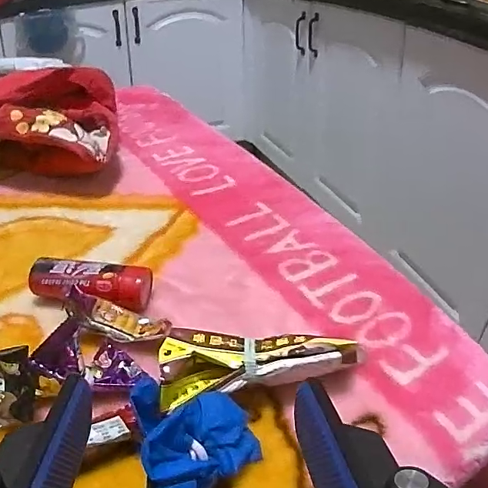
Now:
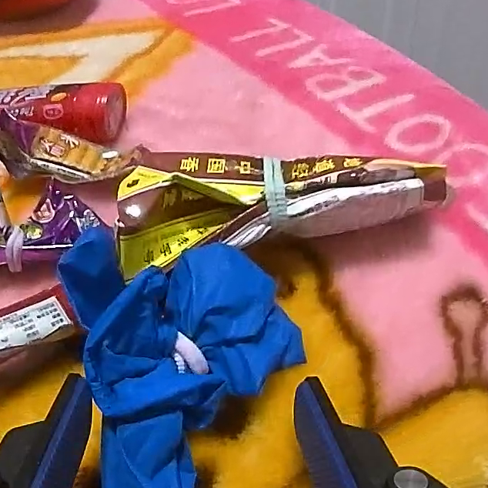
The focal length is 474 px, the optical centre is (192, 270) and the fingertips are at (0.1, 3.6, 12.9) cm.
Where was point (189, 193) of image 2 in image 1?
[200, 359]
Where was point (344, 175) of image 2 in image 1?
[292, 351]
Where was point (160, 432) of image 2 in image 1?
out of view
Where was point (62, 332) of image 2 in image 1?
[124, 436]
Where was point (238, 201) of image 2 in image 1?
[228, 366]
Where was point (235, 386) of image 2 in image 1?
[223, 470]
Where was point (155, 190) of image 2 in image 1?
[182, 359]
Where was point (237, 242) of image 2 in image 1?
[227, 390]
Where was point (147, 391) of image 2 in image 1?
[178, 467]
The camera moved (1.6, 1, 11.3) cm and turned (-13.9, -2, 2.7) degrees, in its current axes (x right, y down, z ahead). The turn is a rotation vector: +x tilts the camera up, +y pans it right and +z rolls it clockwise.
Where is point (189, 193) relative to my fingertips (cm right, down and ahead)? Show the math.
In image 1: (200, 359)
Lens distortion: small
Without the rotation = (200, 359) rotated by (13.9, 2, -2.7) degrees = (218, 242)
Parallax in y = 242 − 193 = 49 px
Pixels from centre = 242 − 270 = -28 px
Depth = (focal length × move down − pixels from centre × move ahead) / parallax = (474 × 1 − (-28) × 11.3) / 49 = (474 − (-316.4)) / 49 = 790.4 / 49 = 16.1 cm
Right of the camera = (x − centre x) × depth / focal length = (189 − 192) × 16.1 / 474 = -0.1 cm
Down from the camera = (y − centre y) × depth / focal length = (193 − 270) × 16.1 / 474 = -2.6 cm
Offset = (right, down, depth) − fingertips = (-0.1, -2.6, 16.1) − (0.1, 3.6, 12.9) = (-0.2, -6.2, 3.2) cm
Between the fingers? no
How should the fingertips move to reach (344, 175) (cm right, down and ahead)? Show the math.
In image 1: (292, 351)
Lens distortion: too large to triangulate
Depth by eye ≈ 15.2 cm
Right of the camera ≈ 5.1 cm
Down from the camera ≈ -3.2 cm
Offset = (right, down, depth) − fingertips = (5.1, -3.2, 15.2) − (0.1, 3.6, 12.9) = (5.0, -6.8, 2.3) cm
Between the fingers? no
